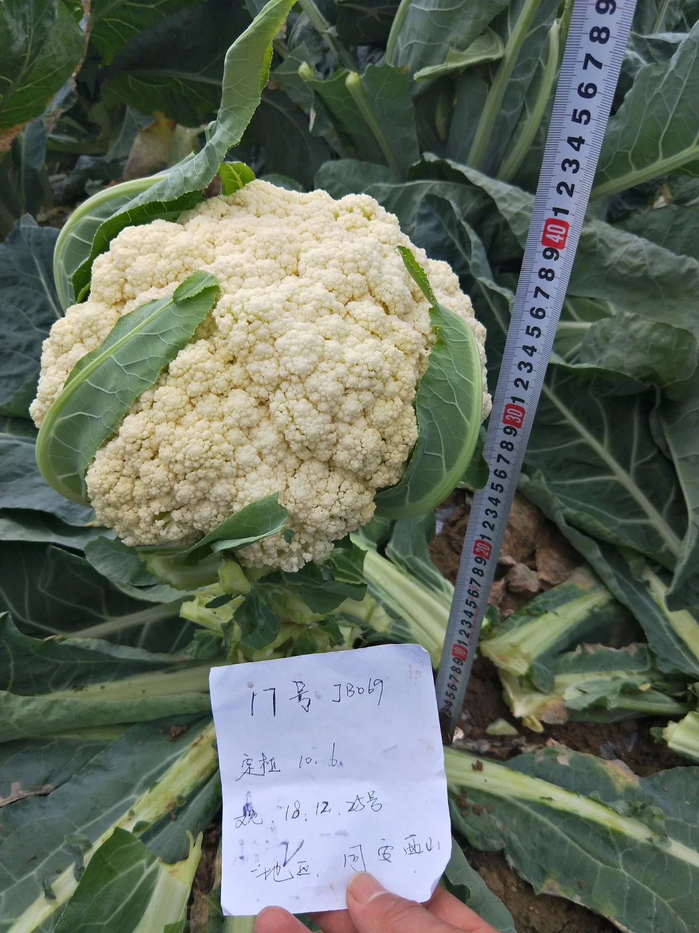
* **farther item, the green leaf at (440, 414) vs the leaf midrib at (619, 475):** the leaf midrib
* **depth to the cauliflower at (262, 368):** 0.425 meters
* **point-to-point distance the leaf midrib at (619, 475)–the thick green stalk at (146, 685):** 0.372 meters
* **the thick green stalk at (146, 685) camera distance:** 0.548 meters
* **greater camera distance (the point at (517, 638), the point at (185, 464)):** the point at (517, 638)
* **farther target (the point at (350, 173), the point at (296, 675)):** the point at (350, 173)
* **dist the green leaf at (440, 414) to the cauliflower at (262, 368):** 0.097 meters
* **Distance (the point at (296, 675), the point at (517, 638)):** 0.212 meters
